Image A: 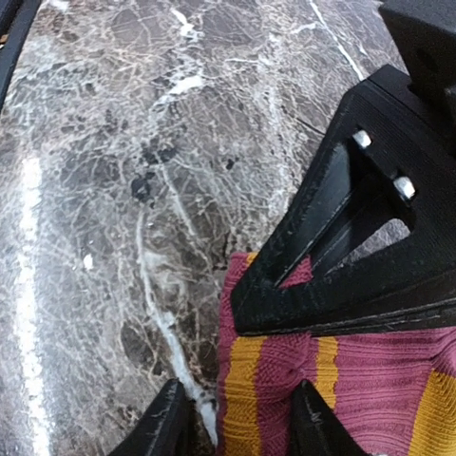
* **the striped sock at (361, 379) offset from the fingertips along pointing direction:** 1.3 cm
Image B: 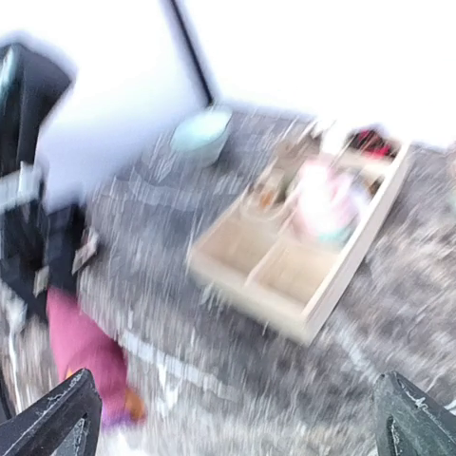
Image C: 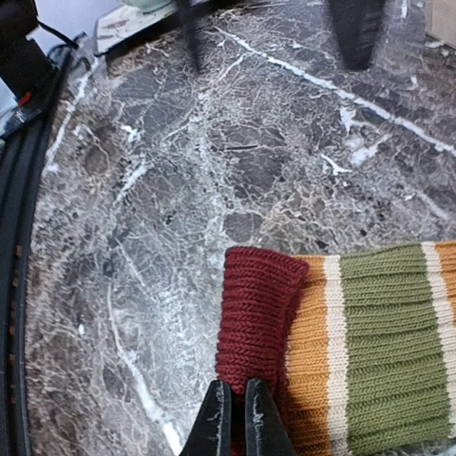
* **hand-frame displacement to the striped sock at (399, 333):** 5.1 cm to the right, 1.7 cm up, 0.7 cm forward
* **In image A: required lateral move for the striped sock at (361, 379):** Right
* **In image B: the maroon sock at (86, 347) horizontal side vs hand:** Left
